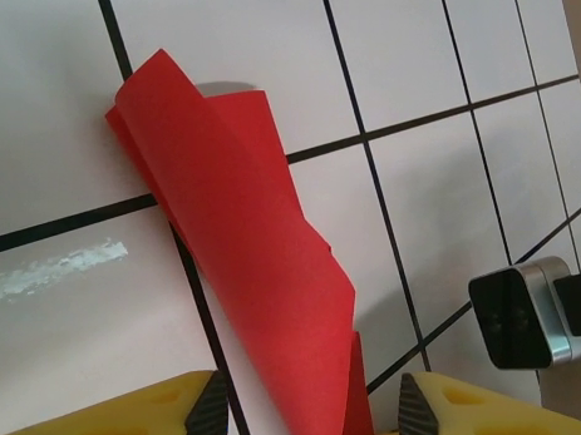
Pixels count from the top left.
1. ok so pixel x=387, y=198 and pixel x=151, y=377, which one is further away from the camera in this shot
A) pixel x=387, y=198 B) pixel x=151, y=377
A
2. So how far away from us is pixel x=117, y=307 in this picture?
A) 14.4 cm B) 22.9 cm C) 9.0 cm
A
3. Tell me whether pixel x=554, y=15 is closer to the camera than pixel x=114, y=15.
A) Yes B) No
B
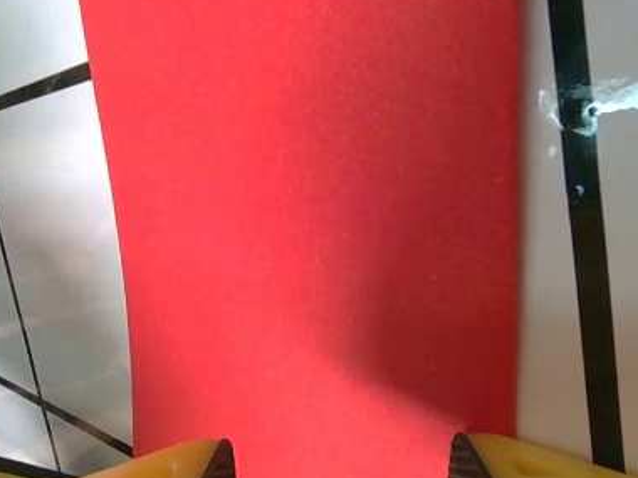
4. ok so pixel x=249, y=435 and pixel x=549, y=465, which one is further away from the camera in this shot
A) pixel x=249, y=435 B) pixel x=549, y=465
A
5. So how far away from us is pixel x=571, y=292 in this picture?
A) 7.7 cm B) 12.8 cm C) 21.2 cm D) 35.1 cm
A
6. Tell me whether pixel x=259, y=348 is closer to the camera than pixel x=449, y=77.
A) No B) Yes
A
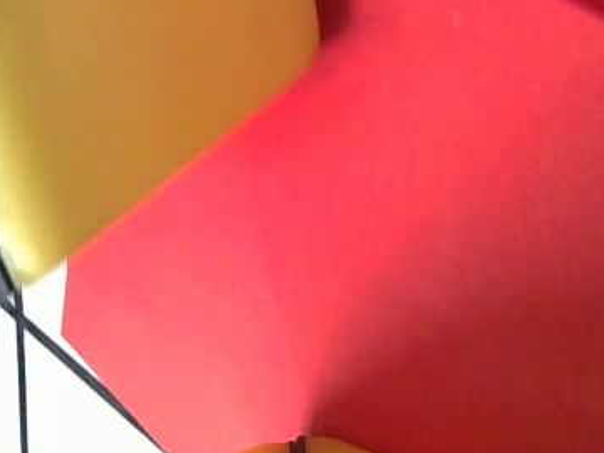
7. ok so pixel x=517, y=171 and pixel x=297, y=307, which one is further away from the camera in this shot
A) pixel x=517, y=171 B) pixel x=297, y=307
B
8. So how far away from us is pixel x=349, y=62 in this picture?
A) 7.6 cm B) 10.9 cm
A
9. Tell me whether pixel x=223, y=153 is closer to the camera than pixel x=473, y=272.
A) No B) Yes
A
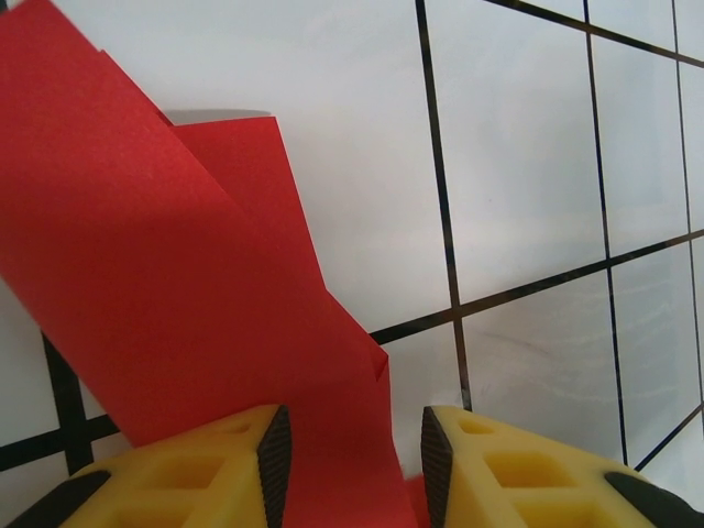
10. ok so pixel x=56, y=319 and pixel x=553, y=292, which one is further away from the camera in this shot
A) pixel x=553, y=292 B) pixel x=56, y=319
A
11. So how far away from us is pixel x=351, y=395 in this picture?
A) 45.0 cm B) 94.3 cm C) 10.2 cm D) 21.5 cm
C
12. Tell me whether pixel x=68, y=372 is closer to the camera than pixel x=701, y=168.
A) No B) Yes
B
